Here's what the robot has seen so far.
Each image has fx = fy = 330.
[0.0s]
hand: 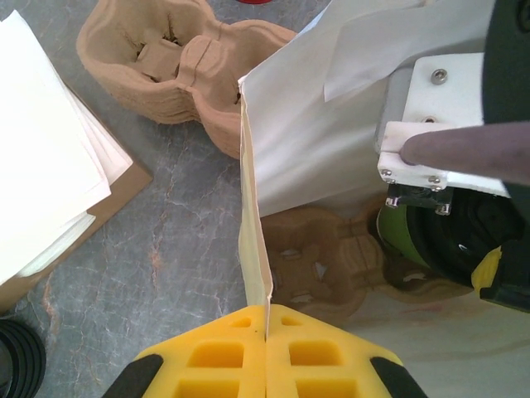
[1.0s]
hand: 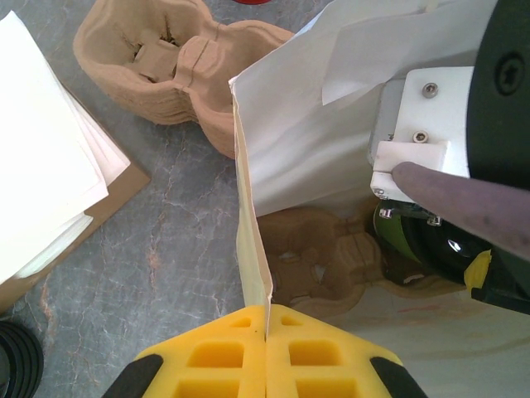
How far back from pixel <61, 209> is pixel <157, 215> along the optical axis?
59 mm
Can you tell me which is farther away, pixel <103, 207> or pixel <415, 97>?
pixel <103, 207>
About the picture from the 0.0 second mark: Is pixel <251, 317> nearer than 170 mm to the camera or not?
yes
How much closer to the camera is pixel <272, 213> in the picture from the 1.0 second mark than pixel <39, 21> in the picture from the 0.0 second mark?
76 mm
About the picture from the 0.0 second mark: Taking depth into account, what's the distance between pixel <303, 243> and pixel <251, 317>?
246 mm
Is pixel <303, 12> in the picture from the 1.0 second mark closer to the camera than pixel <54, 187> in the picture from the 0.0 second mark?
no
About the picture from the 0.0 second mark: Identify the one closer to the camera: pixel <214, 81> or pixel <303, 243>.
pixel <214, 81>
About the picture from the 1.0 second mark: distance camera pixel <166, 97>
274 mm
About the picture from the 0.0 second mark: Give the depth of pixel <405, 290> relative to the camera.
302 mm
